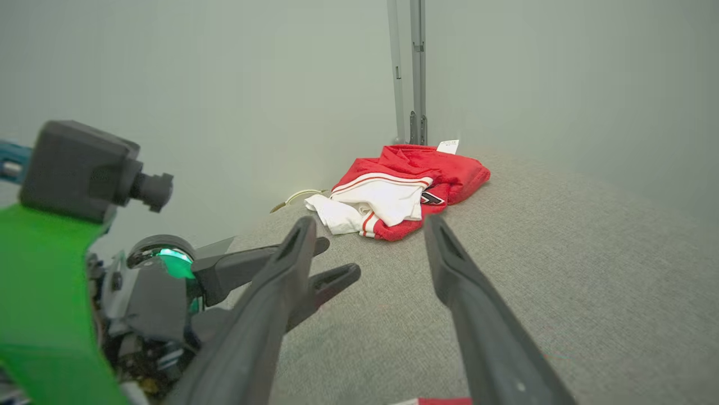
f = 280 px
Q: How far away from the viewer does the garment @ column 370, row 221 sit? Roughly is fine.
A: 0.31 metres
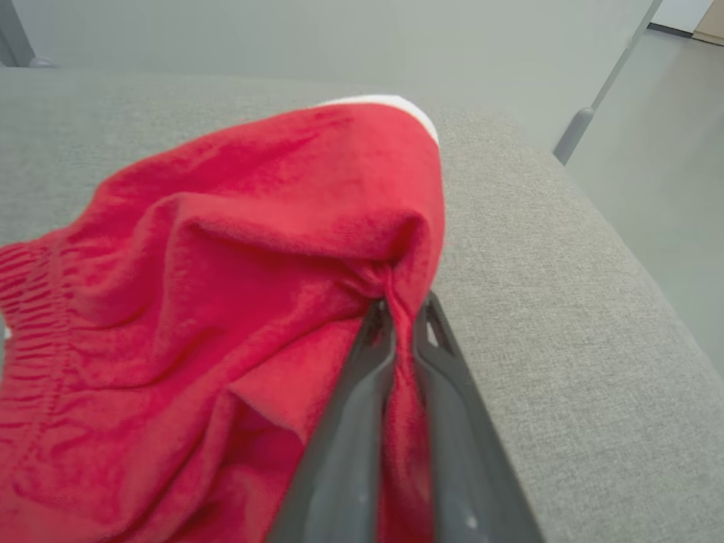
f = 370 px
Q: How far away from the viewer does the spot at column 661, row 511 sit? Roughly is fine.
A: 0.15 metres
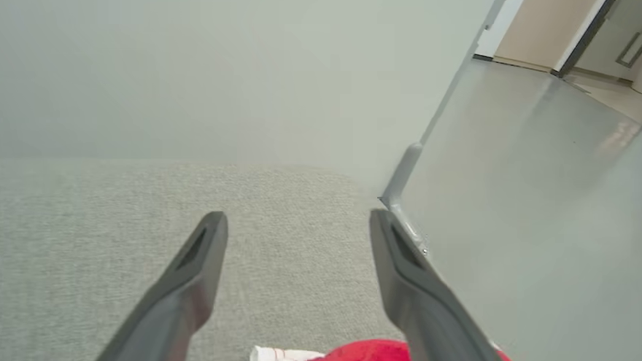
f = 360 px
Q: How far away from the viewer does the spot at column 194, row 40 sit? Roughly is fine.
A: 0.52 metres
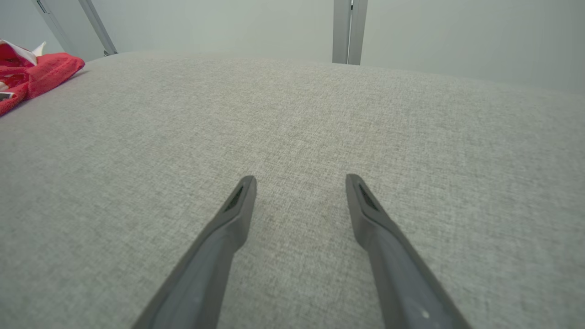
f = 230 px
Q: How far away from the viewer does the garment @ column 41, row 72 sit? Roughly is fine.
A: 0.26 metres
